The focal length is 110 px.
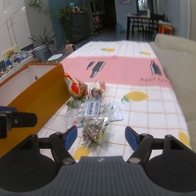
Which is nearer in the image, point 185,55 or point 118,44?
point 185,55

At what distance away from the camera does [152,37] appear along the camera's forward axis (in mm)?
2974

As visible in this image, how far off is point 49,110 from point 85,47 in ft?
2.401

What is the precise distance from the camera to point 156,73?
16.05 inches

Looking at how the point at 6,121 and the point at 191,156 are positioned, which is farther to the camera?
the point at 6,121

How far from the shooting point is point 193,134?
20.0 centimetres

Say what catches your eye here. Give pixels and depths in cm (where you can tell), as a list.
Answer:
- red-yellow bag (76, 89): 28.5 cm
- orange box (32, 96): 23.2 cm
- brown-filled clear bag (94, 131)

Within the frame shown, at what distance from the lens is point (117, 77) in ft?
1.380

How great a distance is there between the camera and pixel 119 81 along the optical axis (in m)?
0.397

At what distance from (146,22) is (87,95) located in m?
3.671

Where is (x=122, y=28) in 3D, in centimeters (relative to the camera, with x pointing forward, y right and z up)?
(412.3, 101.4, 301.6)

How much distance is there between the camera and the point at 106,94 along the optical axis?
349mm

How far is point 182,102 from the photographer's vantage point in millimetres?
281

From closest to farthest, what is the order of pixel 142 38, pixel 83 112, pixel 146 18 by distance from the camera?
1. pixel 83 112
2. pixel 146 18
3. pixel 142 38

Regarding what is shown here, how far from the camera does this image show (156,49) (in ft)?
2.324

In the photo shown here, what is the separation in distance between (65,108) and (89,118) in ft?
0.359

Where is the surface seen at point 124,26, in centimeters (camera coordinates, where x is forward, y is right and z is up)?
(404.9, 110.3, 307.1)

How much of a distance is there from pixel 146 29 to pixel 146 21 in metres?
0.326
